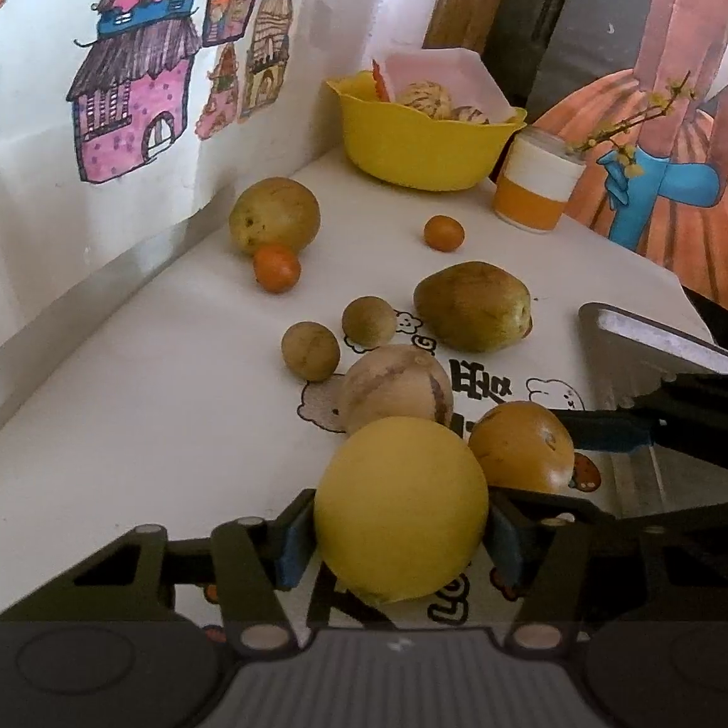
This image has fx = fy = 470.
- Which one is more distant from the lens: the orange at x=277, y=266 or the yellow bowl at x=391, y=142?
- The yellow bowl
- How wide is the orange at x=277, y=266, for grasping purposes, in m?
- Around 0.026 m
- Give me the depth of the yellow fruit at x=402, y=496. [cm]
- Around 11.9 cm
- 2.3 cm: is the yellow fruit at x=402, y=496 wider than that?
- Yep
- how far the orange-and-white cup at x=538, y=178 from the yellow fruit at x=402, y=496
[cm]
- Around 41.8 cm
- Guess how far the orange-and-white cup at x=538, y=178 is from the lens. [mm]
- Around 428 mm
